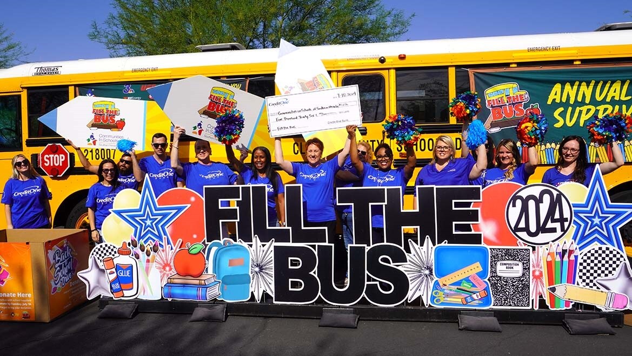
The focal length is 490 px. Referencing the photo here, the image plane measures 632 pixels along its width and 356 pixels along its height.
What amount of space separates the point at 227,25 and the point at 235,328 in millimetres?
12947

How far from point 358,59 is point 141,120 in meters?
3.03

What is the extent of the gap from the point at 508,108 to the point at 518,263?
2571mm

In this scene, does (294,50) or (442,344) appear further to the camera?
(294,50)

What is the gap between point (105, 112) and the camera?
6.52 metres

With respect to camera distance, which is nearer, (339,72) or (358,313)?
(358,313)

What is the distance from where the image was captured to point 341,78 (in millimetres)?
6844

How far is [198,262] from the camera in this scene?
5.16 metres

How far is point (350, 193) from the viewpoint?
5008 mm

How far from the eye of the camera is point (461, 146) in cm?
609

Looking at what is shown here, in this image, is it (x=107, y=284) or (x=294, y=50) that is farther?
(x=294, y=50)

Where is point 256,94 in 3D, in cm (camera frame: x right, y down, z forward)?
(-84, -117, 697)

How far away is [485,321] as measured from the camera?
183 inches

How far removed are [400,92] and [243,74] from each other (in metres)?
2.21

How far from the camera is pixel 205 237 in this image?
17.0ft

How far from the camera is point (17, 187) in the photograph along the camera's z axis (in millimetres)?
6215

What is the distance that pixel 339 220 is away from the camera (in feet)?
22.1

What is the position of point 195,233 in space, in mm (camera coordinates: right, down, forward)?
(-1274, 591, 5219)

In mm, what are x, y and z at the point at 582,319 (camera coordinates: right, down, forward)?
(2484, 1317, 4602)

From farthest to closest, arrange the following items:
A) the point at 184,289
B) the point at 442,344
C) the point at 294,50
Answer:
the point at 294,50 > the point at 184,289 > the point at 442,344

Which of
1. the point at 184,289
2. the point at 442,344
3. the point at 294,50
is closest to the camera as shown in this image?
the point at 442,344

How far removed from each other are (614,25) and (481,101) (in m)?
2.33

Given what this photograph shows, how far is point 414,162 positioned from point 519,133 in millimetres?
1114
